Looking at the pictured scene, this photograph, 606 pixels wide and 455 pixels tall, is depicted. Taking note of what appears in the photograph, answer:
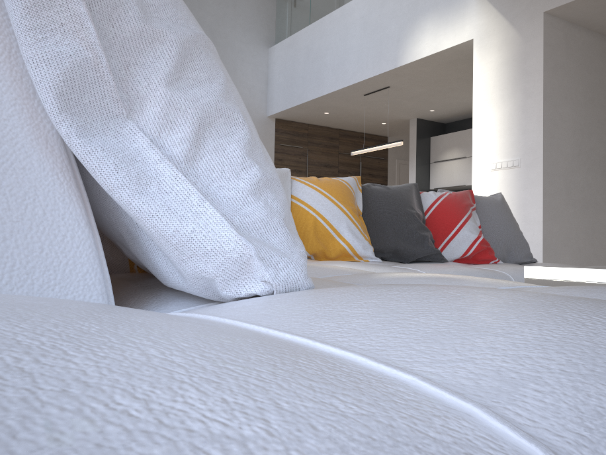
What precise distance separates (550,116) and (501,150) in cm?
49

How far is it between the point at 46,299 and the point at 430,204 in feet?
8.93

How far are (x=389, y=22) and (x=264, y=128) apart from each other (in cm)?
294

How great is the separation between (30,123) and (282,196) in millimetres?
256

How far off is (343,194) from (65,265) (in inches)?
81.4

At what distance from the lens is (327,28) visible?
7573mm

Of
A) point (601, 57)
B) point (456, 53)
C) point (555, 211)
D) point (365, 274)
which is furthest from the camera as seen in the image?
point (456, 53)

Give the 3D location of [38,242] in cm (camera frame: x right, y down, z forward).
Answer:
(-24, 1, 54)

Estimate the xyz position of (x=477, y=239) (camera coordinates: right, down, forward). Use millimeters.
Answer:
(861, 59, 2888)

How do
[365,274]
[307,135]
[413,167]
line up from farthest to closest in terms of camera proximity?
[307,135] → [413,167] → [365,274]

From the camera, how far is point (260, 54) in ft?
29.0

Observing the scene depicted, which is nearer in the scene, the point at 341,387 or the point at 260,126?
the point at 341,387

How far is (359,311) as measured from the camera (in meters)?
0.38

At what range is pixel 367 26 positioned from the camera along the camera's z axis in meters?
6.84

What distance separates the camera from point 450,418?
0.20 m

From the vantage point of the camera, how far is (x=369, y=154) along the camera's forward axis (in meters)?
9.92

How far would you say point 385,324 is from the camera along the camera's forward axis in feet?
1.09

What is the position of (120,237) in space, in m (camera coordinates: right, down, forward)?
(-0.21, 0.01, 0.67)

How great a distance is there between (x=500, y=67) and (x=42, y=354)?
5.51 metres

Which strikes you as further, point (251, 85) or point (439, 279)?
point (251, 85)

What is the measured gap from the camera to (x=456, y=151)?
8359 millimetres

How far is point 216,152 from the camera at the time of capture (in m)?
0.59

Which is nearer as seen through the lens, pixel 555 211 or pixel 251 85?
pixel 555 211
